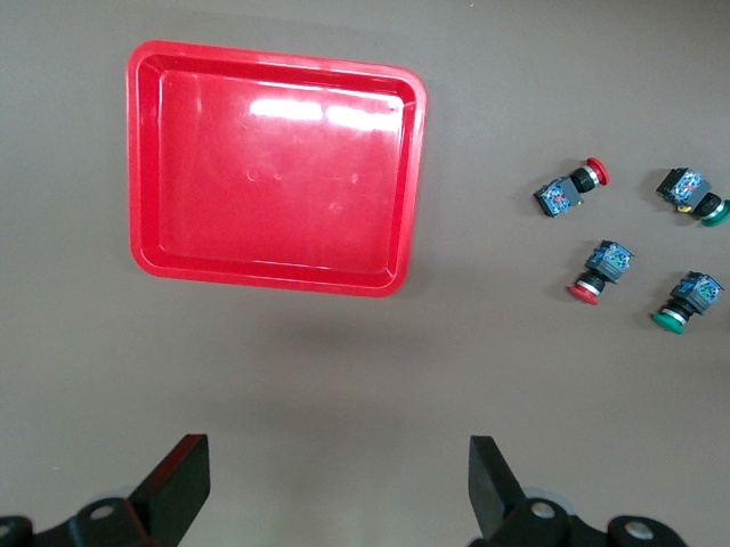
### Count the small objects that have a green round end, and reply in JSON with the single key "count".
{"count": 2}

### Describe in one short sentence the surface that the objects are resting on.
The objects are on a plain, smooth grey surface.

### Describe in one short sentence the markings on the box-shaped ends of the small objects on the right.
They have blue, circuit-like markings.

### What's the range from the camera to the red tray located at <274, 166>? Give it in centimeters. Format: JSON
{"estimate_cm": 53.0}

